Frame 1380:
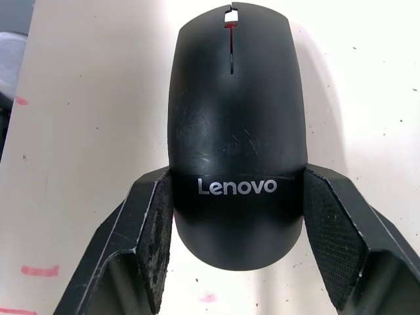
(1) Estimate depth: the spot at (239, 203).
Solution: 8.3 centimeters.
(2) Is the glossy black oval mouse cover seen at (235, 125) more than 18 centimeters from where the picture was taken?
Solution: No.
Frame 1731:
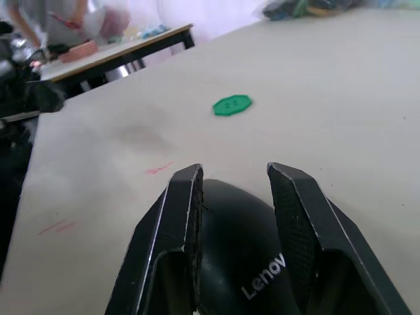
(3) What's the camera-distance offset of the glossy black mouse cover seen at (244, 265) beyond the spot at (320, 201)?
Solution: 3.2 centimeters.
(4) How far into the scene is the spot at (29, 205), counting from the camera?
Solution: 23.6 centimeters.
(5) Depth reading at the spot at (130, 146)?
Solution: 28.3 centimeters.
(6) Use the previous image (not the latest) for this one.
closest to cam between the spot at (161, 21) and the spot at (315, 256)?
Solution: The spot at (315, 256).
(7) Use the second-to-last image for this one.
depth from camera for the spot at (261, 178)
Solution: 8.3 centimeters.
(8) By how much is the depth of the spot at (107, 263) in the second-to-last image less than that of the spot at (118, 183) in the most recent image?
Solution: 17.2 centimeters.
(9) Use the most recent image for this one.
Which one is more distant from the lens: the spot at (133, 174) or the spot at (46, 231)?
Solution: The spot at (133, 174).
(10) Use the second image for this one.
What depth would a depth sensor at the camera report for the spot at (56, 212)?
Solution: 21.5 centimeters.
